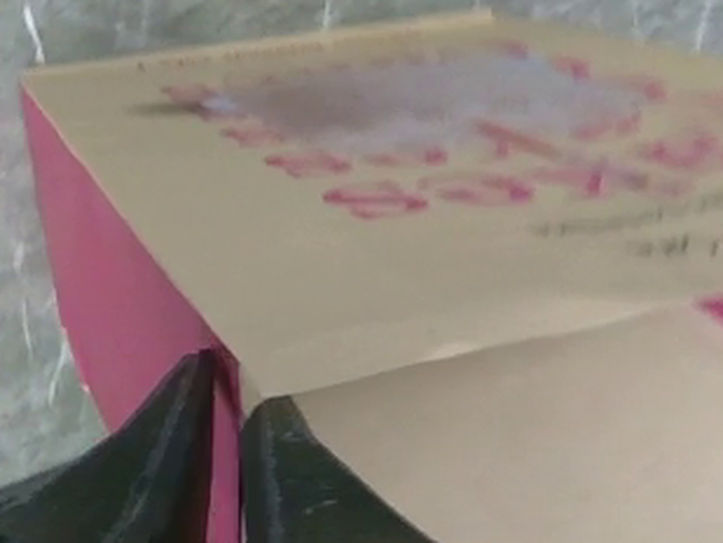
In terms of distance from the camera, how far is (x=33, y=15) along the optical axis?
1.095 feet

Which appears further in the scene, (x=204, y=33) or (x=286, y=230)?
(x=204, y=33)

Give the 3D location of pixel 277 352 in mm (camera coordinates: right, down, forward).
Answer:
(-12, 12, 133)

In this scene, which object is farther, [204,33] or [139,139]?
[204,33]

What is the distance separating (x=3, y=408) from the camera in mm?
373

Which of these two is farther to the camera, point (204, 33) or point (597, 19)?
point (597, 19)

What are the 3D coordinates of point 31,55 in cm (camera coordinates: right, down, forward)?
(-12.6, -8.3, 33.7)

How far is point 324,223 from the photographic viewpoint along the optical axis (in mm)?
183

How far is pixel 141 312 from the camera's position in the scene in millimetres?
191

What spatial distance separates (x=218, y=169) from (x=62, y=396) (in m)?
0.21

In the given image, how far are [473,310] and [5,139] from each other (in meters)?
0.26

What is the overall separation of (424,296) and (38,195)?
23.1cm

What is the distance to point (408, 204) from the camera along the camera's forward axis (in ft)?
0.64

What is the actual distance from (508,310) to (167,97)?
17.8 cm

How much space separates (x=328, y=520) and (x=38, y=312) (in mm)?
314

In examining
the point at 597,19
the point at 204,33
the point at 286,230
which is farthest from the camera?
the point at 597,19

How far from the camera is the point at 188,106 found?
276mm

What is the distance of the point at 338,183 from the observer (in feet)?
0.68

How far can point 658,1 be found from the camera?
47.5 centimetres

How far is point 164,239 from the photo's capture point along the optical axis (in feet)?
0.57

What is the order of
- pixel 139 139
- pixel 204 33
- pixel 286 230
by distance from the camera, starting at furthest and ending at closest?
pixel 204 33 > pixel 139 139 > pixel 286 230

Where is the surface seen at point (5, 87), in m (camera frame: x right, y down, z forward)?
(-0.136, -0.070, 0.336)

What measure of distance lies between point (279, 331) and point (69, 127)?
0.14 metres
